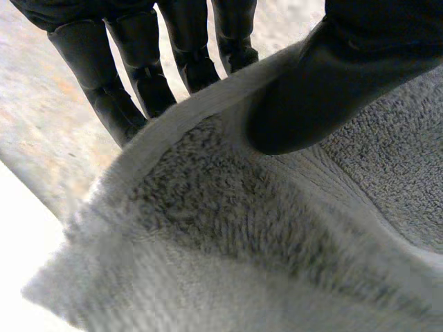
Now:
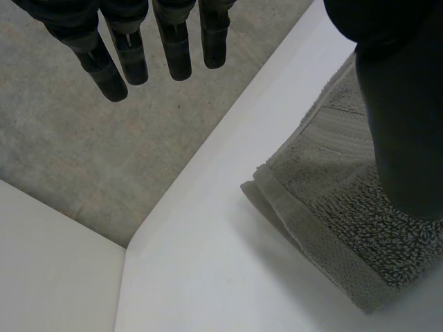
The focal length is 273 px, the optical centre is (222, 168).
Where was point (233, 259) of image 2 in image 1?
out of view
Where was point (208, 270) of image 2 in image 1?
out of view
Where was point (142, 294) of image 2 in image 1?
out of view
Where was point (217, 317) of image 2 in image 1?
out of view
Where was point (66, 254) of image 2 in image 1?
out of view
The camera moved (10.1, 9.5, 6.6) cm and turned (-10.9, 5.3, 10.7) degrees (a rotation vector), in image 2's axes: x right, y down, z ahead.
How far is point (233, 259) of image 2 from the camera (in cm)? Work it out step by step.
In image 1: out of view, so can't triangulate
Estimated depth ~ 25.5 cm
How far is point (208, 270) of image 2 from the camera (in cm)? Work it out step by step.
In image 1: out of view, so can't triangulate
Estimated depth ~ 28.1 cm
